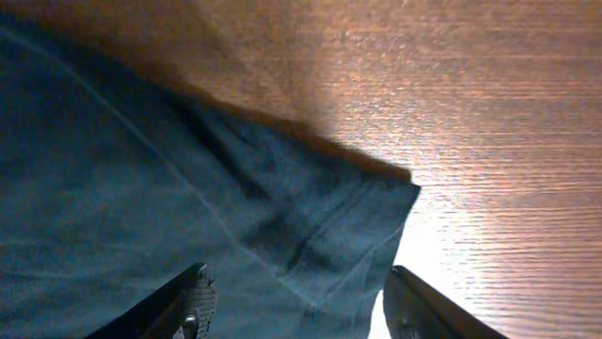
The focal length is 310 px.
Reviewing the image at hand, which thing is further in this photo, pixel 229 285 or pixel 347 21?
pixel 229 285

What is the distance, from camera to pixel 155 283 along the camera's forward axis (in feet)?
0.472

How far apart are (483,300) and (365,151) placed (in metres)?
0.107

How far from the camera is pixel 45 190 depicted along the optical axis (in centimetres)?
12.6

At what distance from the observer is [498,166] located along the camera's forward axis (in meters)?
0.132

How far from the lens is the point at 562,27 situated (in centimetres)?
11.5

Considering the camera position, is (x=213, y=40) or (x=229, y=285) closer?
(x=213, y=40)

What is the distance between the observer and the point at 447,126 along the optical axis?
12.5 centimetres

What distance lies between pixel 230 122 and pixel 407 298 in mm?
86

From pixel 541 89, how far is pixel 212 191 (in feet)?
0.464

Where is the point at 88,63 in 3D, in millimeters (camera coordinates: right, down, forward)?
(-76, -38, 110)

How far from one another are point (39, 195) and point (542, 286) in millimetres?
242

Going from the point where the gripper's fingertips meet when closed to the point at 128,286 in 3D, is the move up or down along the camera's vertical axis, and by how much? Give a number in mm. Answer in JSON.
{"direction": "down", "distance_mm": 21}

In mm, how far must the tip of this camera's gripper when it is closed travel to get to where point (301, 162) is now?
49

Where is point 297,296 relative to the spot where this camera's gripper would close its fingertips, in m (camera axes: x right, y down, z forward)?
(0.000, 0.028, 0.054)

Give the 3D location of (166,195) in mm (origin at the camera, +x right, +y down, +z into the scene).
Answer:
(-56, 11, 129)

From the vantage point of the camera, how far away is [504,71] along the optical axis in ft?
0.391

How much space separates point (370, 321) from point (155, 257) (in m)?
0.111

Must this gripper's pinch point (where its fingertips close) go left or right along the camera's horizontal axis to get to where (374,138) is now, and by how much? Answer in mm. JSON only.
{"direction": "right", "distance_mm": 32}

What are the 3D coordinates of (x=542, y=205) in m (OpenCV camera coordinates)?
(0.113, 0.017, 0.140)

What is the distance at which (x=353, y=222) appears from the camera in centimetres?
13.5

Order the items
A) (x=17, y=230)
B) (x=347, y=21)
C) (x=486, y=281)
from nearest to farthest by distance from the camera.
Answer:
(x=347, y=21) → (x=17, y=230) → (x=486, y=281)

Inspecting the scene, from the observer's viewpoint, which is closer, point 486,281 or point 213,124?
point 213,124

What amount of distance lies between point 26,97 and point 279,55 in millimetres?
97

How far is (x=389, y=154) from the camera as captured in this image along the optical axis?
0.128 metres

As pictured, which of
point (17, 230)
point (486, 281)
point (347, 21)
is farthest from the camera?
point (486, 281)

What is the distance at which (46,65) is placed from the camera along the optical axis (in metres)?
0.111
